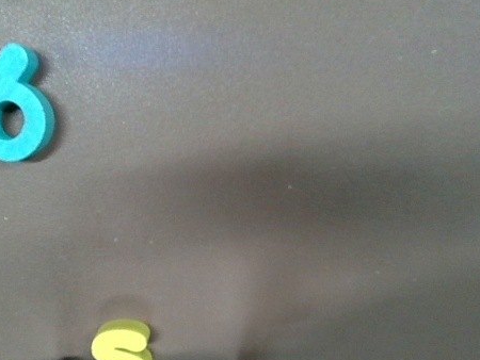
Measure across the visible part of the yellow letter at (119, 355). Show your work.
Real span: about 2.0 cm
Edges: (93, 355), (150, 355)
Apparent span = 150 - 93 = 57 px
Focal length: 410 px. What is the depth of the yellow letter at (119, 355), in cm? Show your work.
Depth = focal length * real span / apparent span = 410 * 2.0 / 57 = 14.4 cm
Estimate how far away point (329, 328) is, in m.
0.14
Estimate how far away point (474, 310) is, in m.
0.14
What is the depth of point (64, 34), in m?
0.12
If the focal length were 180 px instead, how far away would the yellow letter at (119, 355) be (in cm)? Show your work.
Depth = focal length * real span / apparent span = 180 * 2.0 / 57 = 6.3 cm
